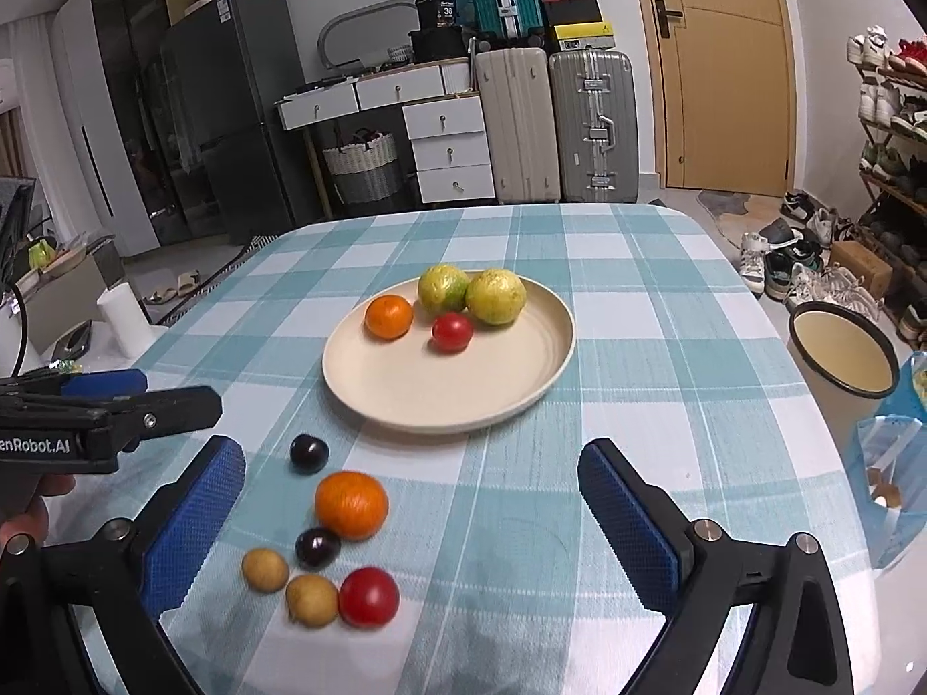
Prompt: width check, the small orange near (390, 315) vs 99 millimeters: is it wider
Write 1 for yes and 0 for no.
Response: 0

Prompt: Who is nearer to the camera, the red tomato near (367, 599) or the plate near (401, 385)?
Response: the red tomato

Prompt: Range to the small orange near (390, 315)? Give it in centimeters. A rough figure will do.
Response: ~35 centimeters

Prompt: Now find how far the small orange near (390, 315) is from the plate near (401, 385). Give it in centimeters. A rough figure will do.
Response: ~7 centimeters

